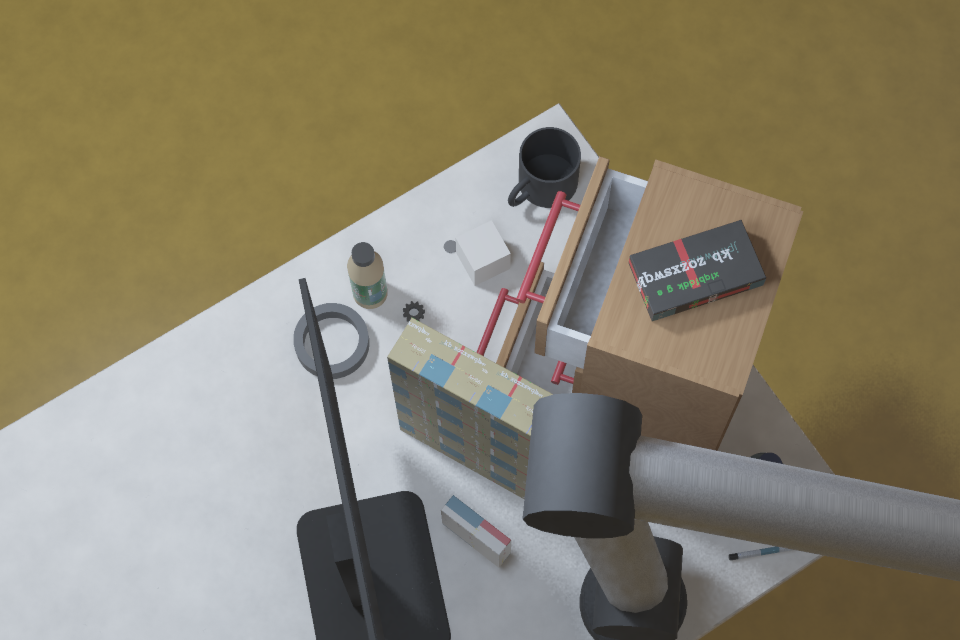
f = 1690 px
Would you say the box @ (476, 531) or point (892, 549) is farther from the camera? Format: JSON
Answer:
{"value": "box @ (476, 531)"}
Would you say the mug @ (547, 167) or point (746, 322) is farther from the camera? Format: JSON
Answer:
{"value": "mug @ (547, 167)"}
Would you say point (220, 244) or the pencil @ (757, 553) is farther from the camera? Format: JSON
Answer:
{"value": "point (220, 244)"}
